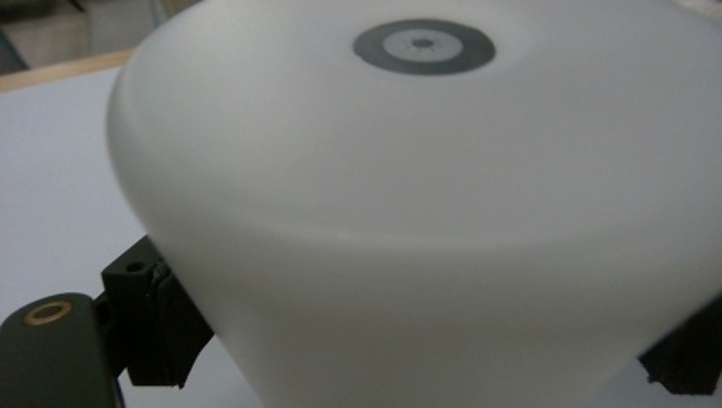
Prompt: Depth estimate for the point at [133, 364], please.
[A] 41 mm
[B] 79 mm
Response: B

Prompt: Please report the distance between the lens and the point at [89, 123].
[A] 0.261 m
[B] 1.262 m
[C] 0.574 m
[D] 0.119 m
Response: A

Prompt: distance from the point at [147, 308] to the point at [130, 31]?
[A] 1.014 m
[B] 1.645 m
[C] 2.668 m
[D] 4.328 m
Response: C

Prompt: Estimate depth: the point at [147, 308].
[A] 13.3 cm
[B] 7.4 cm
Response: B

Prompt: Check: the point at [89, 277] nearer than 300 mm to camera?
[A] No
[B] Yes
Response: B

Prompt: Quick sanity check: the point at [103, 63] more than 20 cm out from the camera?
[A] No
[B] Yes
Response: B

